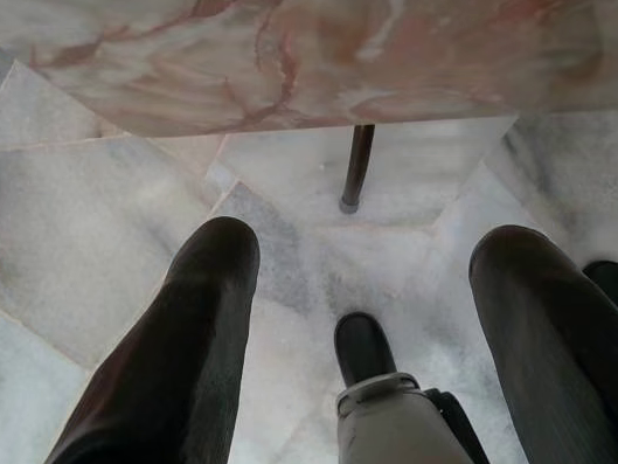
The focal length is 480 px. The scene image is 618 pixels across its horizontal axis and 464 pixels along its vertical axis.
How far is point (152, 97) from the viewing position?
29.6 cm

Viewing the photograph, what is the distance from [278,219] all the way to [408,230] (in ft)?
0.58

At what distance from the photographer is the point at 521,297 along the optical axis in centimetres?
8.1

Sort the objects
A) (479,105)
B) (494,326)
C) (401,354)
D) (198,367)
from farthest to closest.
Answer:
(401,354) > (479,105) > (494,326) > (198,367)

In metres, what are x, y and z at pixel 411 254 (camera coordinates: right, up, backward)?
(0.141, -0.030, -0.643)

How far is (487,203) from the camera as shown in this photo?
638 mm

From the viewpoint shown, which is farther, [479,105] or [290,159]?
[290,159]

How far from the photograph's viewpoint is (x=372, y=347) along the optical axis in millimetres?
606

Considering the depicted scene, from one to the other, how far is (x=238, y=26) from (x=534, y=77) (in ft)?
0.62

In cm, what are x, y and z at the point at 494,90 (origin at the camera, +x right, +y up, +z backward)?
(12.4, 9.4, -30.9)

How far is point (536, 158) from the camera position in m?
0.64

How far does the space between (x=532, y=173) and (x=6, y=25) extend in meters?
0.61

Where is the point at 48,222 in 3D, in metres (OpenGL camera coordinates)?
(-0.364, 0.013, -0.678)

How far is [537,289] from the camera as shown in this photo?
3.06 inches

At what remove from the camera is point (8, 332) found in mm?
677

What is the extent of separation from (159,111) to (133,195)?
37.7cm

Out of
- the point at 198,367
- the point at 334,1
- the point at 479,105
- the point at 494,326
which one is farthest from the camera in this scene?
the point at 479,105

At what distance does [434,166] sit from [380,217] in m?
0.10

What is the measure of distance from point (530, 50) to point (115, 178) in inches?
22.66

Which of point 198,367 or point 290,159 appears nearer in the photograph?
point 198,367

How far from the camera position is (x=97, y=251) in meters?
0.67

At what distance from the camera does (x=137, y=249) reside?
668 millimetres
